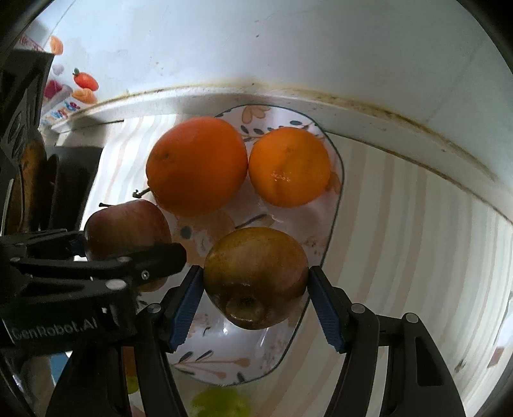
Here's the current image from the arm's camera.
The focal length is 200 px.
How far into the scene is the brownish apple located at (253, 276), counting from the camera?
0.095 m from the camera.
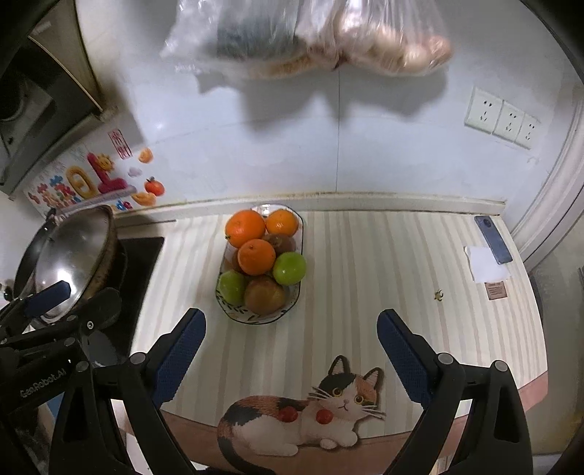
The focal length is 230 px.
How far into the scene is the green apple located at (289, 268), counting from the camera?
0.367 m from the camera.
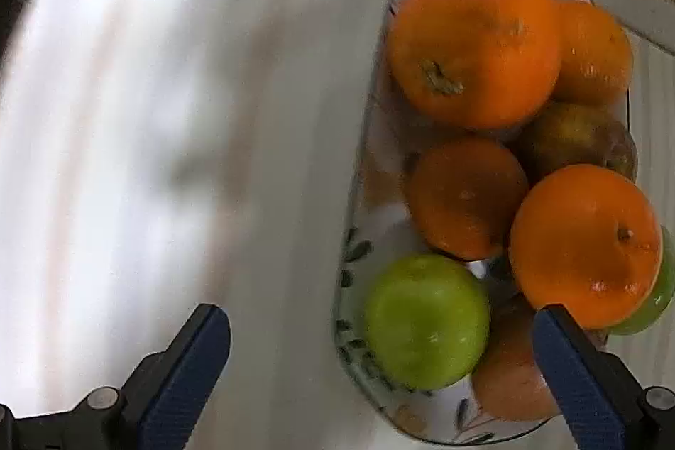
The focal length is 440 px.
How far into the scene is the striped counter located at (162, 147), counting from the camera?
0.189 m from the camera.
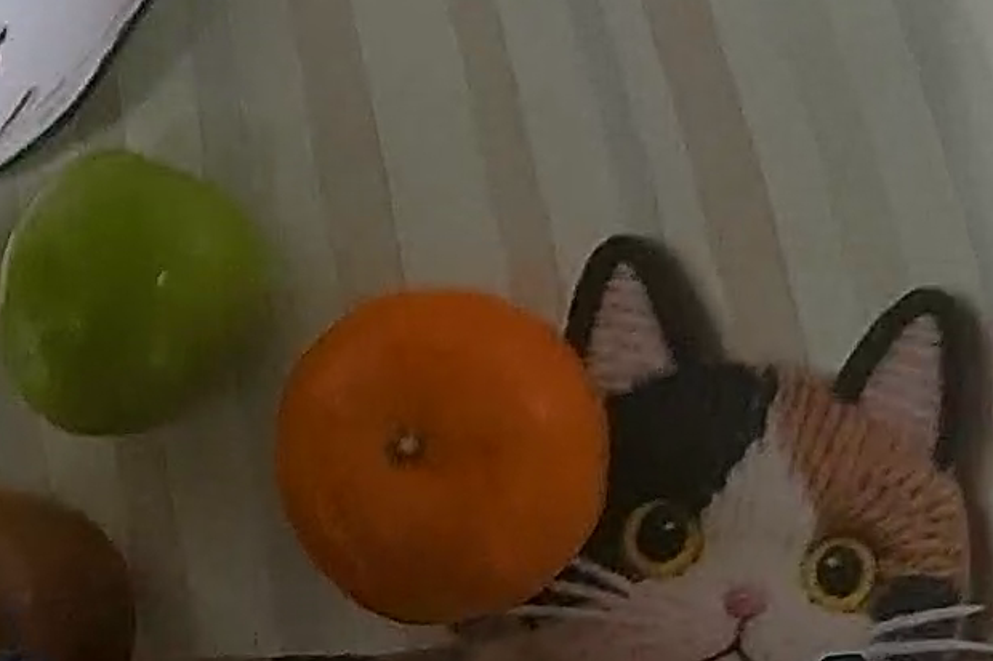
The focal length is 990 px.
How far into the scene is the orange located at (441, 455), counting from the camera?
0.166 m from the camera.
